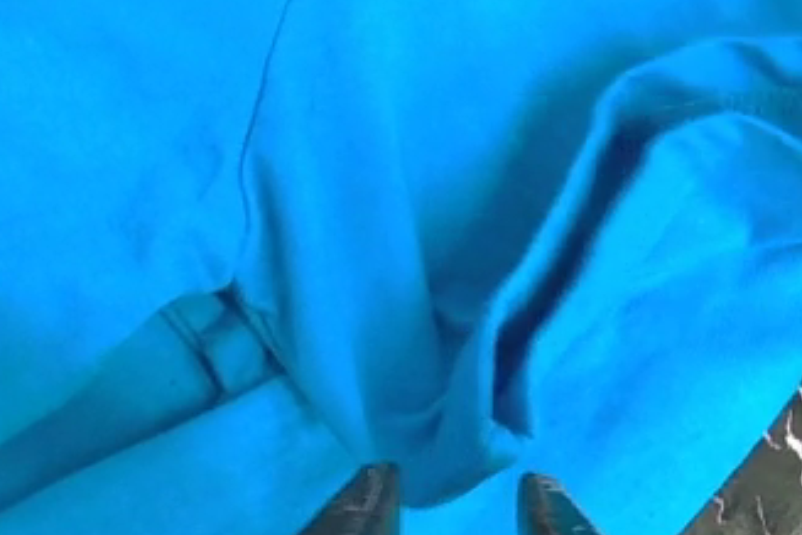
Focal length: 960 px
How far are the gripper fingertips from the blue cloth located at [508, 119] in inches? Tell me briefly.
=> The gap is 3.2 inches.
